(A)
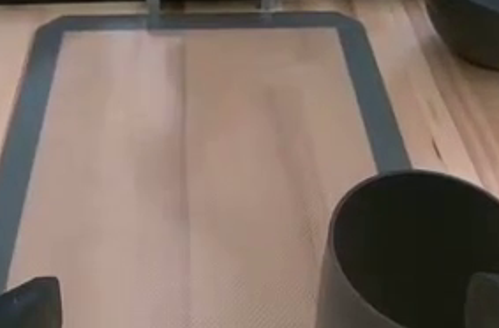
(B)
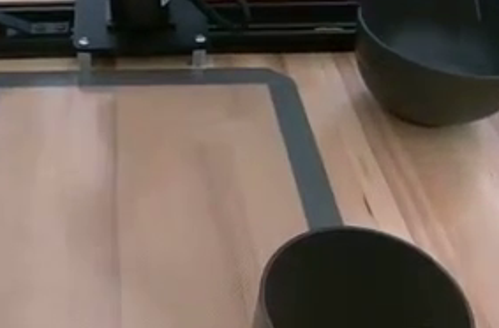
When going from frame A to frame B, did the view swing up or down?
Up
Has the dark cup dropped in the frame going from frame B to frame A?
No
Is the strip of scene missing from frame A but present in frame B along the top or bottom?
Top
